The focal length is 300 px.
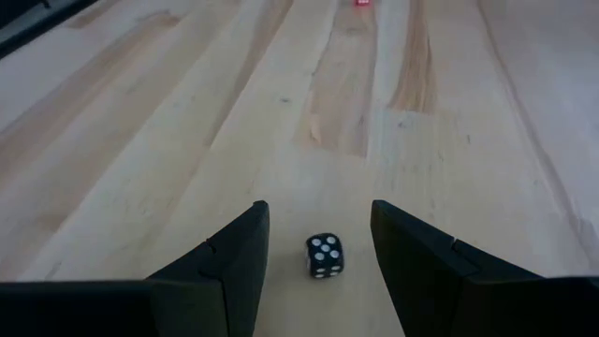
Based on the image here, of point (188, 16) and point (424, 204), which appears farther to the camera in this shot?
point (188, 16)

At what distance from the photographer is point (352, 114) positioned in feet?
0.64

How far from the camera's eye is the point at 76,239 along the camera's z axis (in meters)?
0.13

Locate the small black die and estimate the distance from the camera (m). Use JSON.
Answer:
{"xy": [324, 255], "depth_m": 0.120}

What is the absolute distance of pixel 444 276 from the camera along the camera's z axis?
0.06m

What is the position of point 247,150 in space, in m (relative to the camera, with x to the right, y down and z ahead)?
(-0.028, -0.009, 0.171)

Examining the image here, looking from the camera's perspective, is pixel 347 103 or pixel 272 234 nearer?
pixel 272 234

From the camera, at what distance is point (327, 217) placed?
5.66 inches

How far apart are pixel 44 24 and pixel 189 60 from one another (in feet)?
0.49

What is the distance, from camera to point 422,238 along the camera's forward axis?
0.07 m

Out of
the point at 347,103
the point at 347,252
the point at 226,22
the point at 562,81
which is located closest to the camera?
the point at 347,252

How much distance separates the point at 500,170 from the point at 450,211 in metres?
0.04

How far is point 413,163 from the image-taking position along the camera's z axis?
0.550ft

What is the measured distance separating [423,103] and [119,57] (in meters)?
0.23

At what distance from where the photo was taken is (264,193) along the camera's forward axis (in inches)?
6.00

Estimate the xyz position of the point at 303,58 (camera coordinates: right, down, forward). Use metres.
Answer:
(0.005, -0.085, 0.238)

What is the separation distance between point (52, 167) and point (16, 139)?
37mm

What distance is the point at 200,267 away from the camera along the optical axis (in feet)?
0.20
